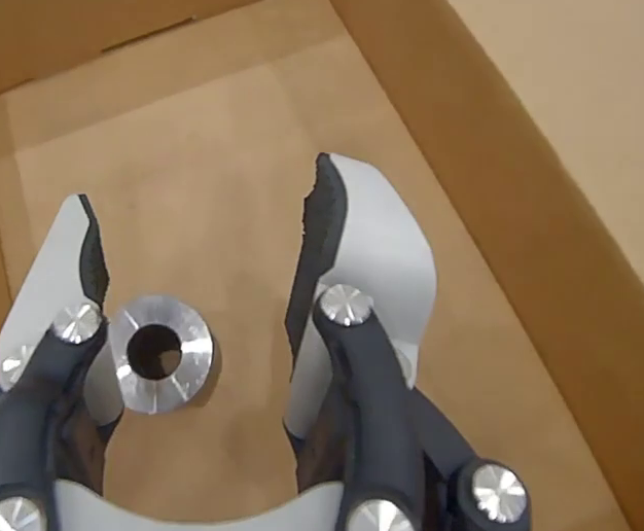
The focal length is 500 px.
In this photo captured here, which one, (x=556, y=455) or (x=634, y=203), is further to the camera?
(x=556, y=455)

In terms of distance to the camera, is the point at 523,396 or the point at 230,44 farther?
the point at 230,44

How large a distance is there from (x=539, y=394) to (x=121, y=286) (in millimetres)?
176

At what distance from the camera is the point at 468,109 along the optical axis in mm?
194

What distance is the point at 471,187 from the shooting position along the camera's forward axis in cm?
21.3

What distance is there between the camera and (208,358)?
15.7cm

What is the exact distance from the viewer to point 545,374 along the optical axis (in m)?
0.215

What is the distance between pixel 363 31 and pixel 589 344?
16.5 centimetres

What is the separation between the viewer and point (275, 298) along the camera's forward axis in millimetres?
215

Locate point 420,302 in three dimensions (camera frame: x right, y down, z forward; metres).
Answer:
(0.018, 0.007, 0.102)

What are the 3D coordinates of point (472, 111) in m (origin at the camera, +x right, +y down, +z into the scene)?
(0.057, -0.058, 0.193)

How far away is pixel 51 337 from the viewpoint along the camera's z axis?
0.080 metres

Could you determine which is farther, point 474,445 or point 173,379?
point 474,445

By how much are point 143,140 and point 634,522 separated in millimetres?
251

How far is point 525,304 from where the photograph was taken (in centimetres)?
21.1

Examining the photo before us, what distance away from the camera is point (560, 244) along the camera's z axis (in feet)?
0.594

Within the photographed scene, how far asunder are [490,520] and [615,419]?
138 mm
